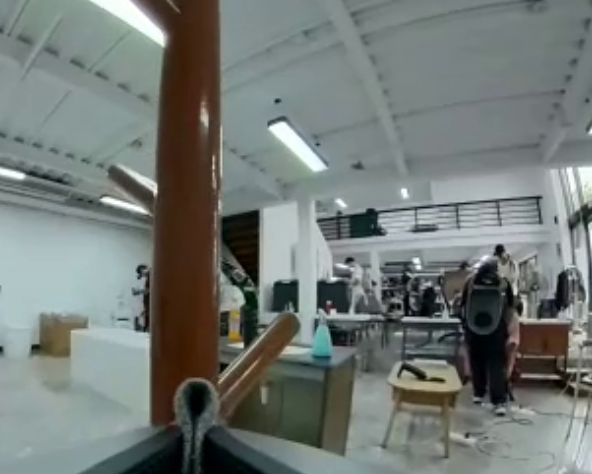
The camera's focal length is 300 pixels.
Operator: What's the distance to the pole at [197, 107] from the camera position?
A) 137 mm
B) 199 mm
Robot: A
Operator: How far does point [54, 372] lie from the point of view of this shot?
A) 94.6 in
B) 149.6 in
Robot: A
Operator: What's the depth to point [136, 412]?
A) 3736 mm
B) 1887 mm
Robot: B
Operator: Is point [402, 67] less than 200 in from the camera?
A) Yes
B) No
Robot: A
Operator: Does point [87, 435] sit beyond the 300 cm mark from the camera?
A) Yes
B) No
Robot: B
